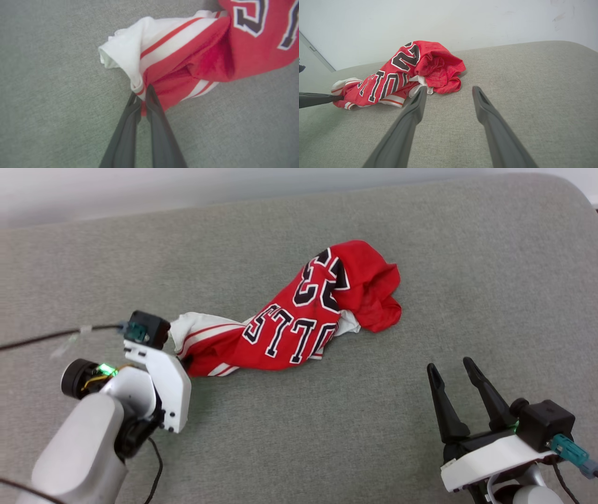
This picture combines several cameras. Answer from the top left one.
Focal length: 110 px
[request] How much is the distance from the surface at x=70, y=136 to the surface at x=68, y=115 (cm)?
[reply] 2.1 cm
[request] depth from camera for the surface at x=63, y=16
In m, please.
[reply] 0.146 m
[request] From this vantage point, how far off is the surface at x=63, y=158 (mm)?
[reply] 108 mm
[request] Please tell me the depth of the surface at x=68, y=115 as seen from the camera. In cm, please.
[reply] 11.6 cm
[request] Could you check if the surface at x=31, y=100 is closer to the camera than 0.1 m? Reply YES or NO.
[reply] NO
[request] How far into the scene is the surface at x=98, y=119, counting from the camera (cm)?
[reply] 11.6 cm
